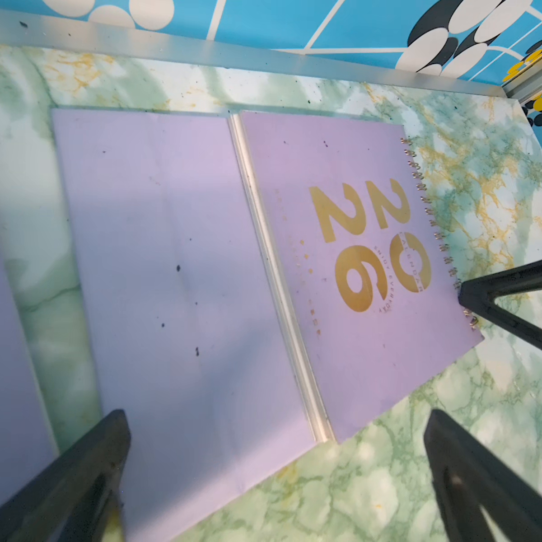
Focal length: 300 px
**Question:** How far are the gripper fingertips from the lilac card-covered calendar seen at 273,309?
**Answer:** 0.055 meters

